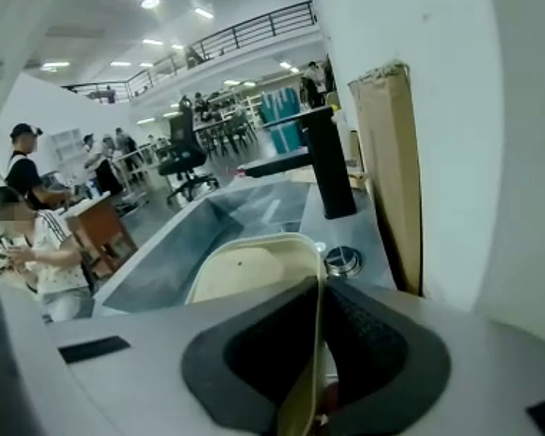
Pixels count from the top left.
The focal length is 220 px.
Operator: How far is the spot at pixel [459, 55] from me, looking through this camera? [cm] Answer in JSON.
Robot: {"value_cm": 4.6}
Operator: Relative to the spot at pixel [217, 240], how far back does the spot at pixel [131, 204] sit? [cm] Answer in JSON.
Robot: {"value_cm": 234.8}
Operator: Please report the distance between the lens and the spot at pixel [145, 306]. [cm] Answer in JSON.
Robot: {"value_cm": 44.6}
